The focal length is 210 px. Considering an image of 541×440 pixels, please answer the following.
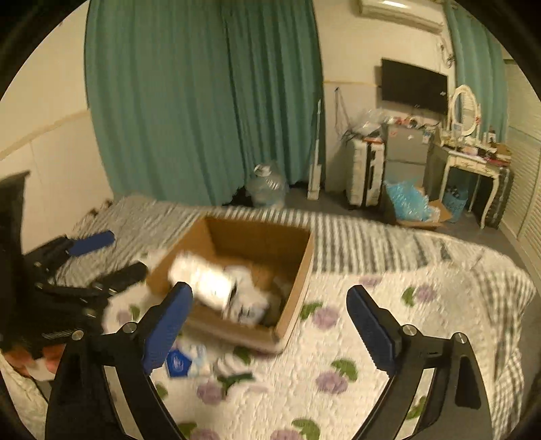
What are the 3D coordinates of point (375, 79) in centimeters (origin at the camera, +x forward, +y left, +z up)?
(137.9, -97.1, 135.5)

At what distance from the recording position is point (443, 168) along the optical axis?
131.5cm

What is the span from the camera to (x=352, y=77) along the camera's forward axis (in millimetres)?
1447

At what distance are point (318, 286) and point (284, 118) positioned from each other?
195.4 centimetres

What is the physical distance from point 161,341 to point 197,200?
1.62m

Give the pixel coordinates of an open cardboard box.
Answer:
(298, 270)

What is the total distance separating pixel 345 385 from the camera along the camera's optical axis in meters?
0.22

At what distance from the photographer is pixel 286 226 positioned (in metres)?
0.35

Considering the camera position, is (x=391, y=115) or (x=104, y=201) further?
(x=391, y=115)

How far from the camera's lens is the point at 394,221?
51.10 inches

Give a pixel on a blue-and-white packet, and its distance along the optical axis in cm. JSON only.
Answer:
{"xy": [184, 362], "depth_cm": 25.1}

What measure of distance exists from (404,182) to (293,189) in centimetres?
123.0

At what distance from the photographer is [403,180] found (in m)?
1.47

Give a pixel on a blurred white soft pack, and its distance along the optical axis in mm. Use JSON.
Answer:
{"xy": [206, 281], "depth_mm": 239}

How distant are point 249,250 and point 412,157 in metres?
1.66

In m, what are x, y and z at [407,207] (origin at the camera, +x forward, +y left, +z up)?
(1.216, -0.951, 0.135)

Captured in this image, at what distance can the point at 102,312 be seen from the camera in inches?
3.97

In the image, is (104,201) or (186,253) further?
(104,201)

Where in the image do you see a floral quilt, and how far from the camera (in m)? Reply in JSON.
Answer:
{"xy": [338, 338], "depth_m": 0.288}

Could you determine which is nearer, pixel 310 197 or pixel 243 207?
pixel 243 207

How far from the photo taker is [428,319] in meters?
0.25
